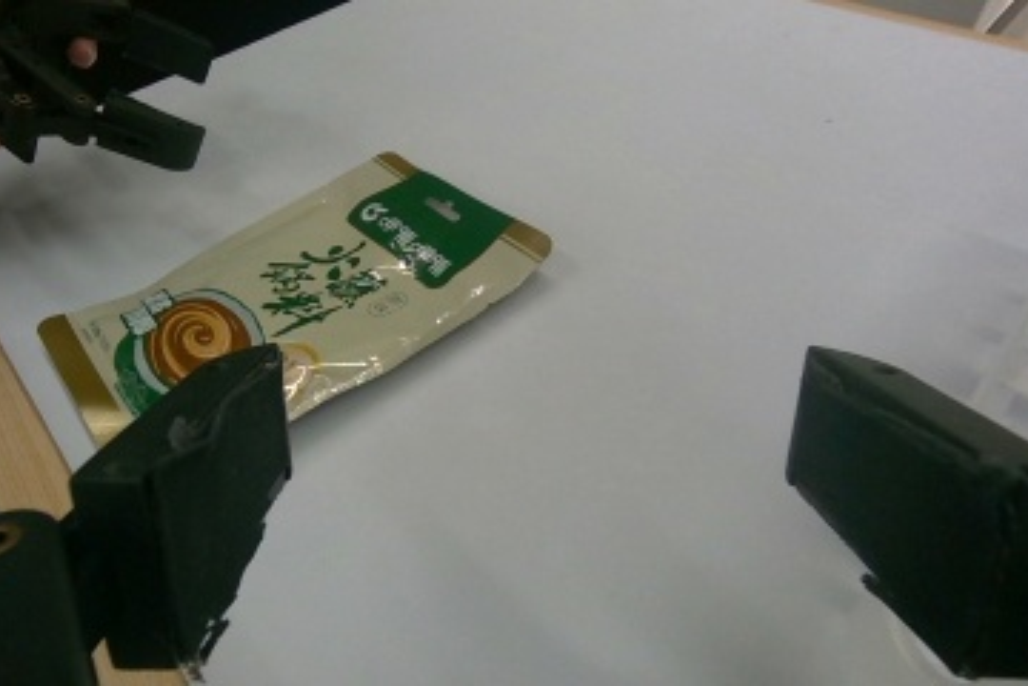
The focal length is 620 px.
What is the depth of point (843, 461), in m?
0.081
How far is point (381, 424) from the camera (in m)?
0.228
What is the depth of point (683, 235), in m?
0.279
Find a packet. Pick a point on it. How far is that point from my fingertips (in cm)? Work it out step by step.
Where the fingertips would meet: pixel (533, 378), depth ≈ 11.2 cm
Packet: pixel (349, 278), depth ≈ 26.7 cm
Forward = object depth − fingertip depth = 26.7 − 11.2 = 15.5 cm
Right of the fingertips ≈ -6.7 cm
Down from the fingertips ≈ -3.4 cm
Distance = √(forward² + right² + down²) = √(15.5² + (-6.7)² + (-3.4)²) = 17.2 cm
